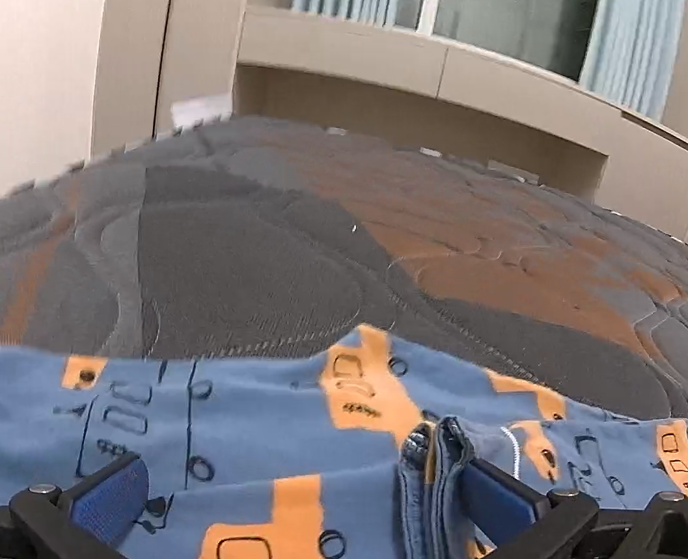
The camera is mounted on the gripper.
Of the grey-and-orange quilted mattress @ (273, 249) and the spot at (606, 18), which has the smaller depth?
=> Looks like the grey-and-orange quilted mattress @ (273, 249).
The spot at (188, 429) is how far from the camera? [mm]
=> Approximately 171 mm.
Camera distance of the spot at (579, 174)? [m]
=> Around 1.792 m.
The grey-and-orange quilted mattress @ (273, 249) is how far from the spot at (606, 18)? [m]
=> It's about 2.220 m.
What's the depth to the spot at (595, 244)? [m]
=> It's 0.721 m away.
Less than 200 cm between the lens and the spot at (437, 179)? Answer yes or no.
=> Yes.
